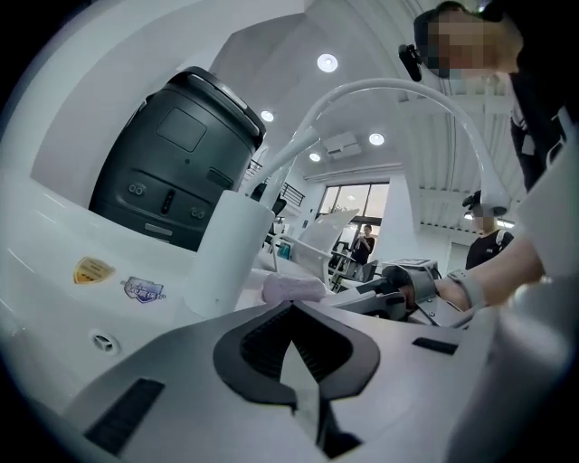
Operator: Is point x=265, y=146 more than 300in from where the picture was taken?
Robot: No.
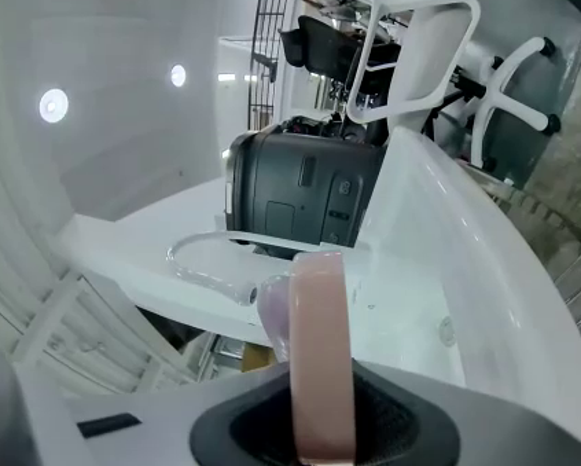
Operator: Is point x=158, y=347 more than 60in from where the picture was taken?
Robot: Yes.
